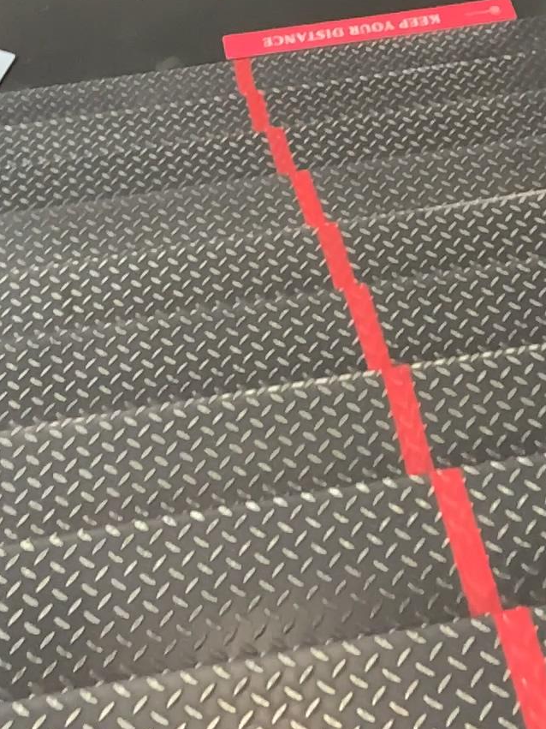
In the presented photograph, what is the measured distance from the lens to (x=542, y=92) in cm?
378

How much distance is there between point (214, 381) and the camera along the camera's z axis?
2.57 m

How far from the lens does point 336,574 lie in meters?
2.08

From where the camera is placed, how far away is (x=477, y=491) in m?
2.21

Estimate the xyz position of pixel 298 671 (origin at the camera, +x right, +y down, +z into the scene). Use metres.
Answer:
(0.03, 0.40, 1.87)

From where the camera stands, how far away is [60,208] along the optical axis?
333cm

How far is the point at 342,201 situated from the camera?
317 cm

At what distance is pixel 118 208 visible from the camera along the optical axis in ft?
10.8

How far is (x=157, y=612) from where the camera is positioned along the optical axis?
202 centimetres

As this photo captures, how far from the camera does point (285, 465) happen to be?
235 cm

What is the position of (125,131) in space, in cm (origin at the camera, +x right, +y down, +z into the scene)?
(-41, -65, 375)

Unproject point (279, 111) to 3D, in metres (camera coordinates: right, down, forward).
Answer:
(0.02, -0.71, 3.81)

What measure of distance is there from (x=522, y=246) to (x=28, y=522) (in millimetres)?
1278
